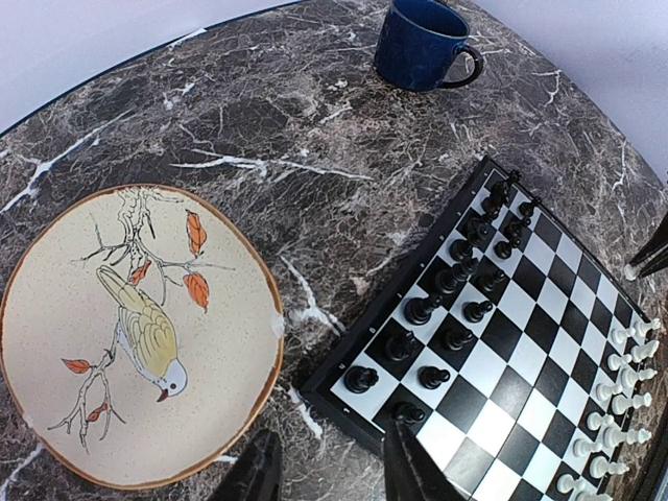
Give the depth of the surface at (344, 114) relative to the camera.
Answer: It's about 0.331 metres away.
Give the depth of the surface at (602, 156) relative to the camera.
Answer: It's about 0.413 metres away.
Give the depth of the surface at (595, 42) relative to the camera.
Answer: It's about 0.443 metres away.
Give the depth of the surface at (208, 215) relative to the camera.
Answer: It's about 0.236 metres away.
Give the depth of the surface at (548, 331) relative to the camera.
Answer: It's about 0.253 metres away.
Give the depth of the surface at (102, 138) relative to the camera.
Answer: It's about 0.274 metres away.
